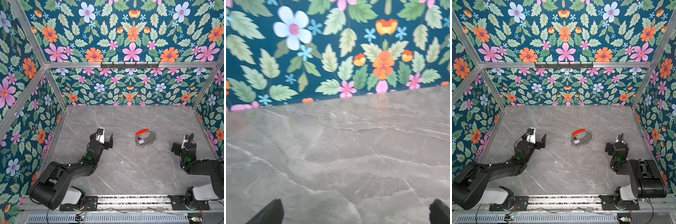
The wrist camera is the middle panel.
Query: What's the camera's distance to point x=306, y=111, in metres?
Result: Around 0.436 m.
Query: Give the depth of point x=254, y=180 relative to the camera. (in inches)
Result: Around 11.0 in.
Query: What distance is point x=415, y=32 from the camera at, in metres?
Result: Around 0.439 m.
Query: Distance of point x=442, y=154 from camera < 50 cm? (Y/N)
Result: Y.
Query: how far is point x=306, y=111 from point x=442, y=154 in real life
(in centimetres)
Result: Around 34.6 cm.
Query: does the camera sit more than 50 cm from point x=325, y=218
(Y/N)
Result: N.
